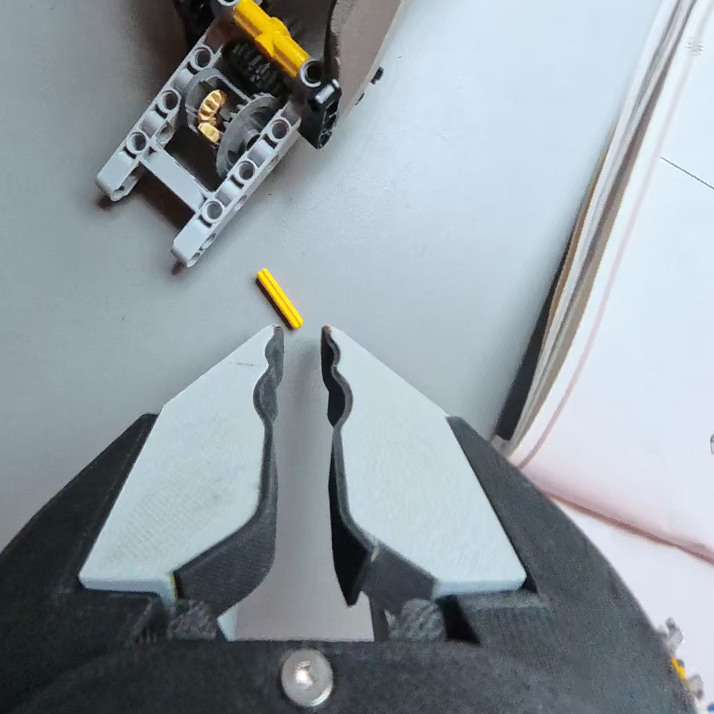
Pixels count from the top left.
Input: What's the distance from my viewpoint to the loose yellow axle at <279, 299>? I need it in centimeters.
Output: approx. 15 cm
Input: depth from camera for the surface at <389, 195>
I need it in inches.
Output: approx. 6 in
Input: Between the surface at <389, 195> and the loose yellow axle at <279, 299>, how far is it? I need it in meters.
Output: approx. 0.05 m
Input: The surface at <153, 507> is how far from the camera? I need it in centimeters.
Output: approx. 7 cm
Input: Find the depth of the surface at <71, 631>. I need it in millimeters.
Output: approx. 52 mm
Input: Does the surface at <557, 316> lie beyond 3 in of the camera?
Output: yes
